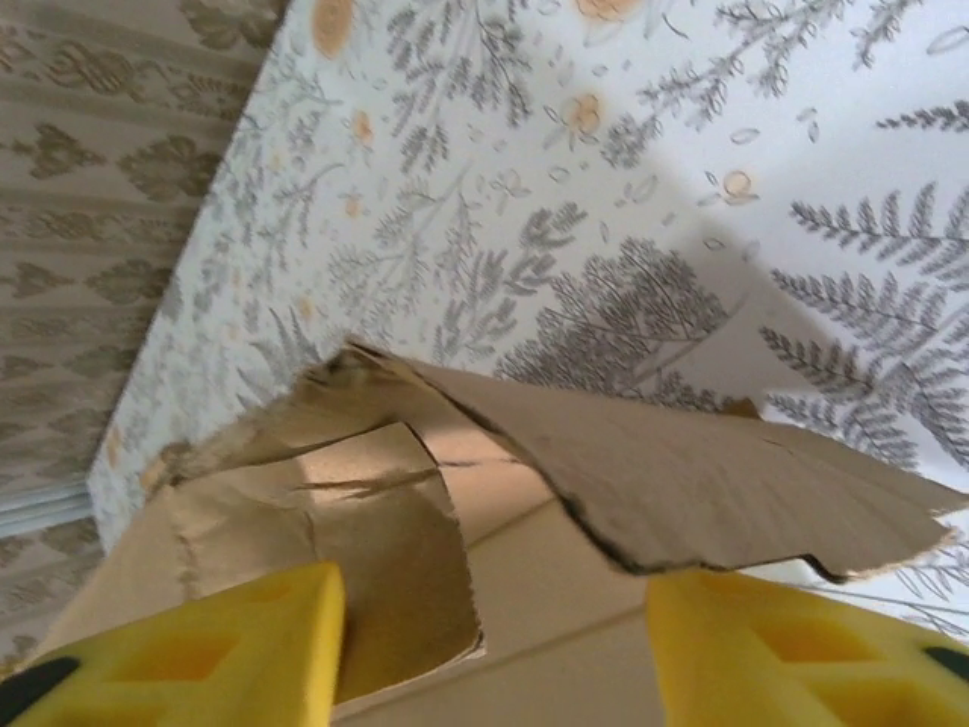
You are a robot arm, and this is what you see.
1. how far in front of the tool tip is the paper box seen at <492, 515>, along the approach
roughly 136 mm
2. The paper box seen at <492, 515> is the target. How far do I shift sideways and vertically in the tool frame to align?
right by 2 mm / down by 97 mm
